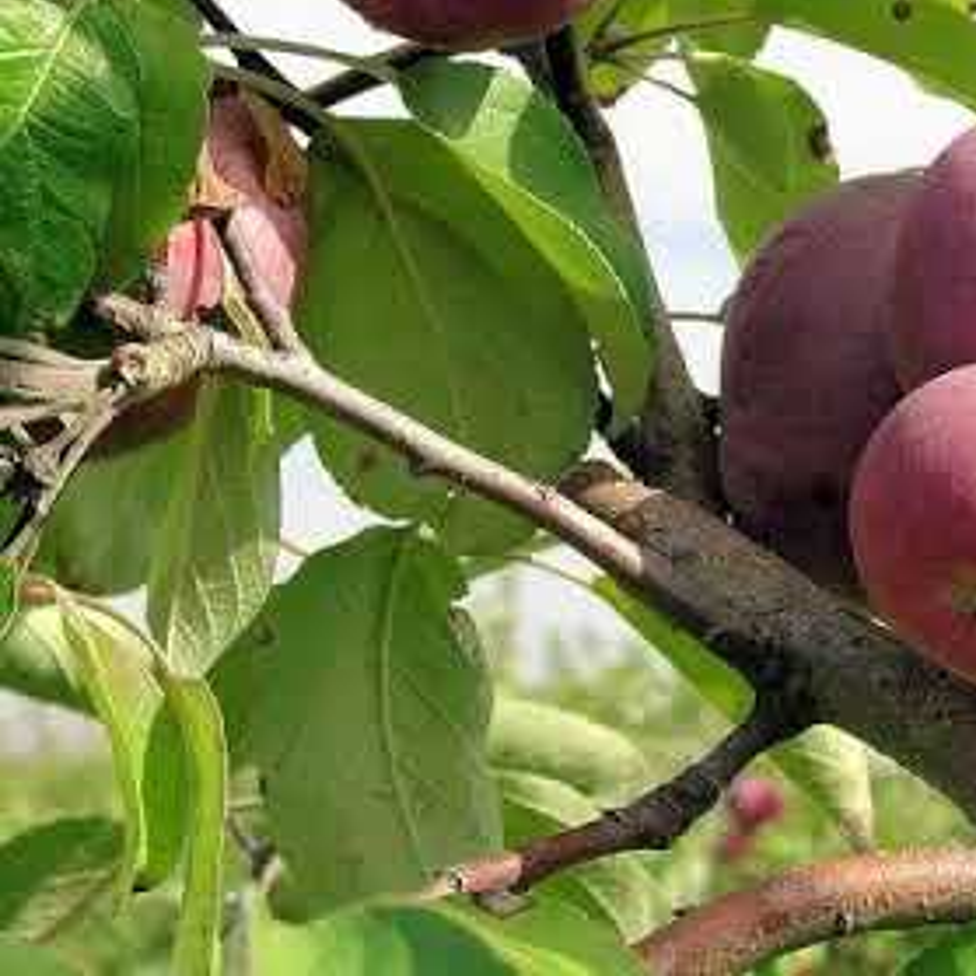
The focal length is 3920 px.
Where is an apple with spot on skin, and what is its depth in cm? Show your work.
Pixel: (809, 372)
Edges: (781, 554), (848, 183)
Apparent size = sqrt((848 - 781)^2 + (554 - 183)^2) = 377 px
Real size: about 7.1 cm
Depth = focal length * real size / apparent size = 3920 * 7.1 / 377 = 73.8 cm
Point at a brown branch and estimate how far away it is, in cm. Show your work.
Pixel: (673, 383)
Edges: (557, 33), (704, 505)
Apparent size = sqrt((704 - 557)^2 + (505 - 33)^2) = 494 px
Real size: about 9.7 cm
Depth = focal length * real size / apparent size = 3920 * 9.7 / 494 = 77.0 cm
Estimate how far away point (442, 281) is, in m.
0.771
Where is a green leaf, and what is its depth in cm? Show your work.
Pixel: (442, 330)
Edges: (358, 124), (515, 543)
Apparent size = sqrt((515 - 358)^2 + (543 - 124)^2) = 447 px
Real size: about 8.8 cm
Depth = focal length * real size / apparent size = 3920 * 8.8 / 447 = 77.2 cm
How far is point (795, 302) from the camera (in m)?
0.748
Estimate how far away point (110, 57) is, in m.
0.671
